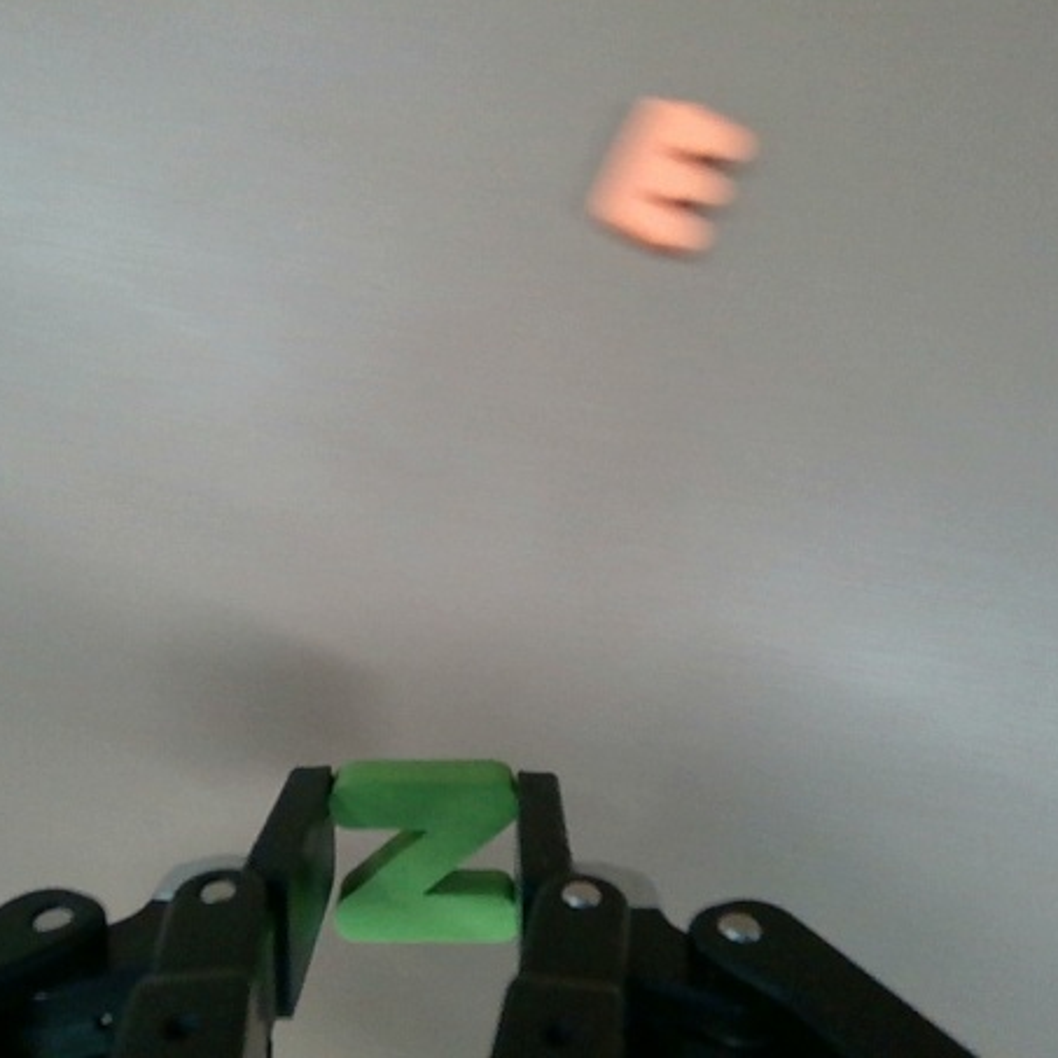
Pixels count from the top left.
(1) would the orange letter at (662, 176) be more than 4 cm across
Return a boolean.
Solution: false
(2) Where along the depth axis is the orange letter at (662, 176), counting from the camera in cm?
Solution: Maybe 21.0 cm.
